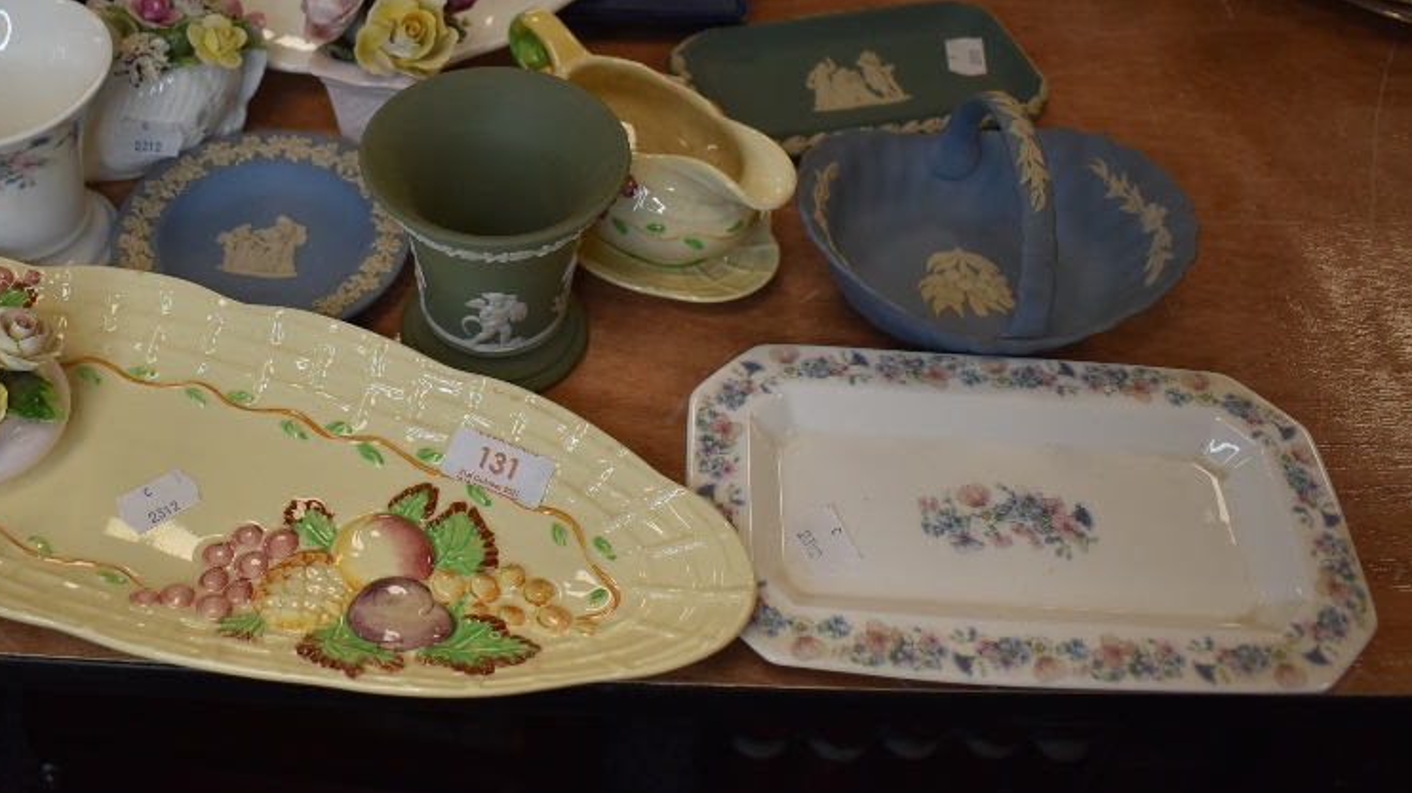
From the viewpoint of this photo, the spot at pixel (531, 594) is 630mm away.
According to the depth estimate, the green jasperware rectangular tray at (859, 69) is 820mm from the camera.
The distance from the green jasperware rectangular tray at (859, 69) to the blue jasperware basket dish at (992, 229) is 102mm.
